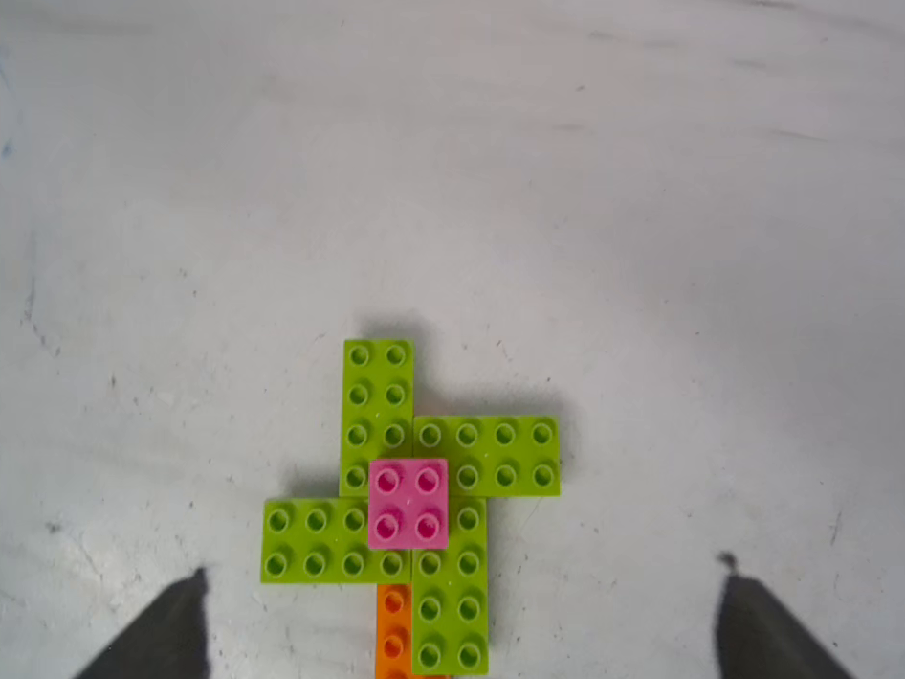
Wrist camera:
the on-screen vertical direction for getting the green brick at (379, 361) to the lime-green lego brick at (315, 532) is down
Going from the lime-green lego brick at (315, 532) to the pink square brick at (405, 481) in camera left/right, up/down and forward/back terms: 40 millimetres right, 25 millimetres up and 12 millimetres back.
